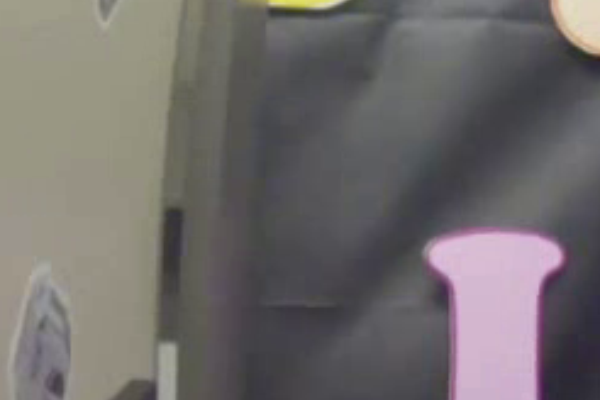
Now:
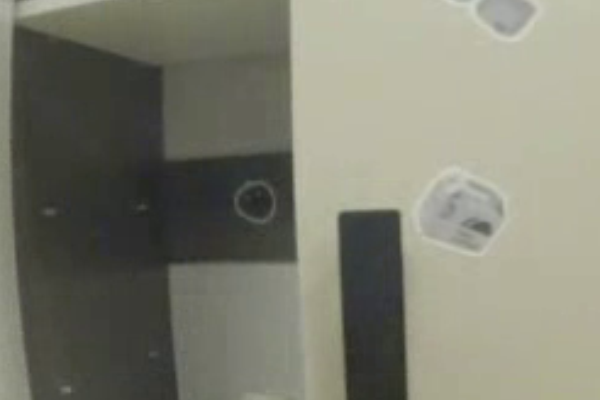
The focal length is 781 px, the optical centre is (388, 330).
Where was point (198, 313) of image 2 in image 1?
out of view
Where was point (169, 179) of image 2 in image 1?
out of view
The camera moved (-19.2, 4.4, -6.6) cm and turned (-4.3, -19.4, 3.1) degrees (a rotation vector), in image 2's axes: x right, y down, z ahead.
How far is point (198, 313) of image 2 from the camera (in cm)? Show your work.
In image 1: out of view, so can't triangulate
Estimated depth ≈ 79.7 cm
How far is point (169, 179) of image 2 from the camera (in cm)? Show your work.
In image 1: out of view, so can't triangulate
Estimated depth ≈ 77.8 cm
